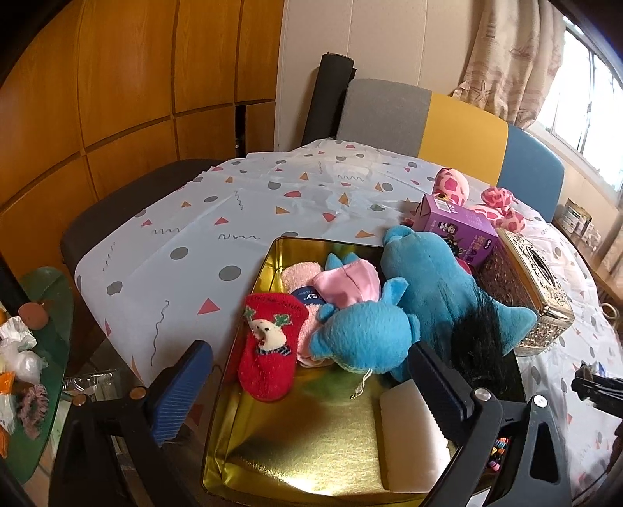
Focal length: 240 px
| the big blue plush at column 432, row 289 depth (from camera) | 202 millimetres |
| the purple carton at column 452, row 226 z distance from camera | 275 millimetres |
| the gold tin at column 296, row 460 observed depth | 153 millimetres |
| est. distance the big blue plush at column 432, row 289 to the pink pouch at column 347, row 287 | 82 millimetres |
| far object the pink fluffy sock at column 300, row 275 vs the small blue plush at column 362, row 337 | the pink fluffy sock |
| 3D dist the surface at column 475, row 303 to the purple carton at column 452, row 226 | 138 millimetres |
